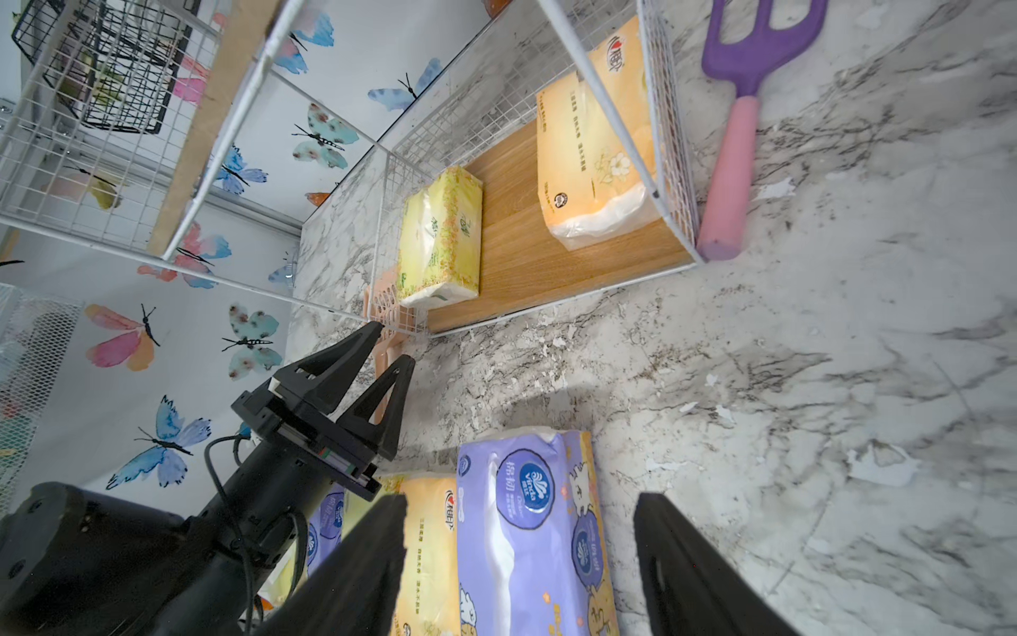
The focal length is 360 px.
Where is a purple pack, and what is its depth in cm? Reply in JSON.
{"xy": [534, 577], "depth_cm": 21.7}
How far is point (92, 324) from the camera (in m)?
0.581
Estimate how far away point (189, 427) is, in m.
0.633
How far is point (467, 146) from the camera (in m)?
0.458
